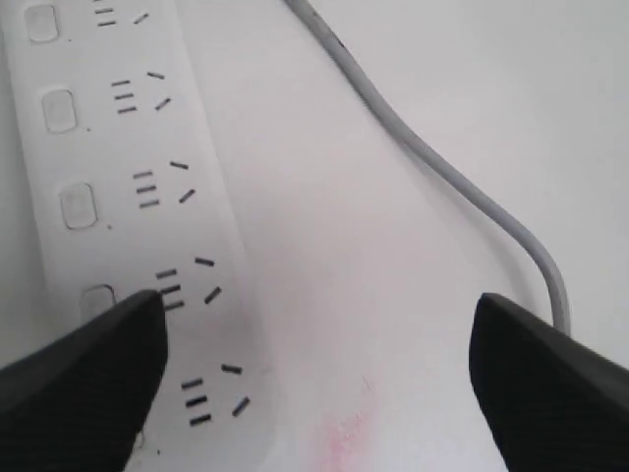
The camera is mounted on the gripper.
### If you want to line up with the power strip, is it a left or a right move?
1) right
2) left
2

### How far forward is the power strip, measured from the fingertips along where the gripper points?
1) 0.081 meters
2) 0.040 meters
1

